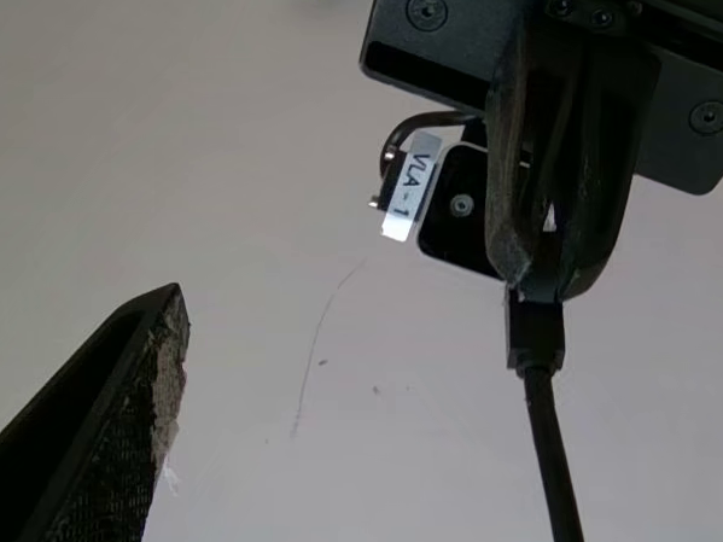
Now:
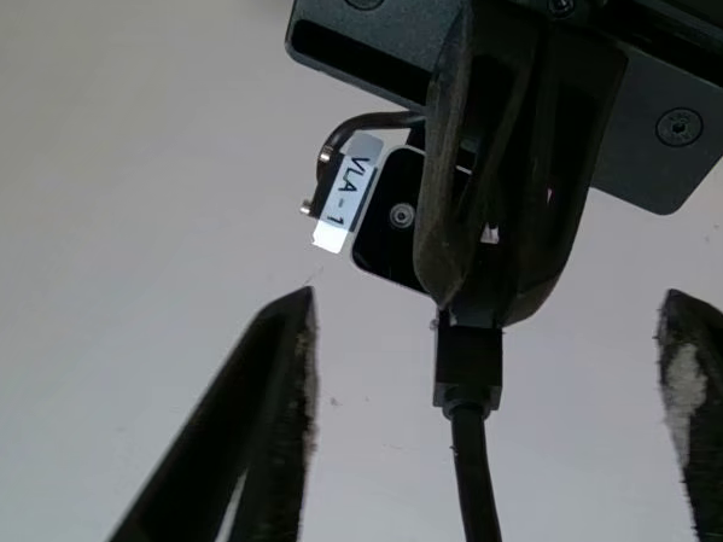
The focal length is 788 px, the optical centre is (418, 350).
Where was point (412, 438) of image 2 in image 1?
[453, 425]
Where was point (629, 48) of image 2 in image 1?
[662, 52]
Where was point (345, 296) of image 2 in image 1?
[387, 289]
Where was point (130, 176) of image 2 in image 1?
[181, 178]
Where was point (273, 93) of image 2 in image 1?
[315, 95]
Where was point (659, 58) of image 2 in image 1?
[686, 56]
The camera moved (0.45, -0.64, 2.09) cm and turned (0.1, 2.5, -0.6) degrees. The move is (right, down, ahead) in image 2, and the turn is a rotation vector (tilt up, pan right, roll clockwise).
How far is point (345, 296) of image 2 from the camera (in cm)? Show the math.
In image 1: (387, 289)
Lens distortion: small
Corrected for the turn = (387, 289) rotated by (-0.1, -2.5, 0.6) degrees = (353, 290)
Shift in x = 353 − 345 = 8 px, too small to triangulate
Depth by eye ≈ 60.9 cm
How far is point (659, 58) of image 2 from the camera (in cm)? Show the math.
In image 1: (686, 56)
Lens distortion: small
Corrected for the turn = (686, 56) rotated by (-0.1, -2.5, 0.6) degrees = (651, 64)
Shift in x = 651 − 659 = -8 px, too small to triangulate
Depth by eye ≈ 17.6 cm
